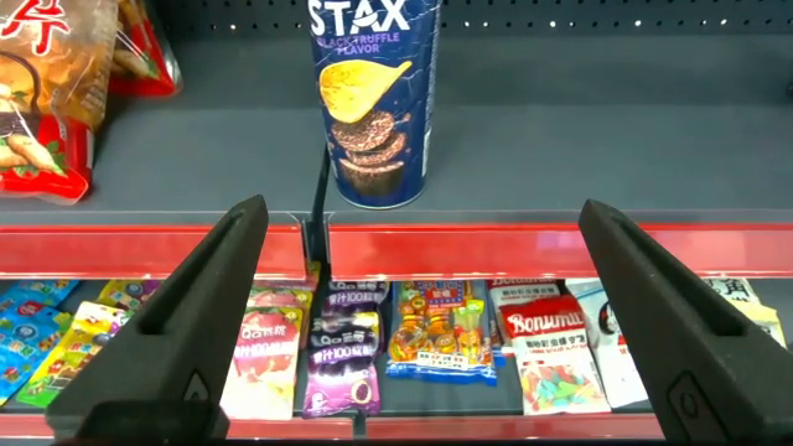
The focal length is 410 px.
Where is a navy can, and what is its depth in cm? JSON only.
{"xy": [371, 112], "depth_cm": 22.7}
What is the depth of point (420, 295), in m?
0.667
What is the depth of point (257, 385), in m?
0.609
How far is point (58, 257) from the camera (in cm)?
29.4
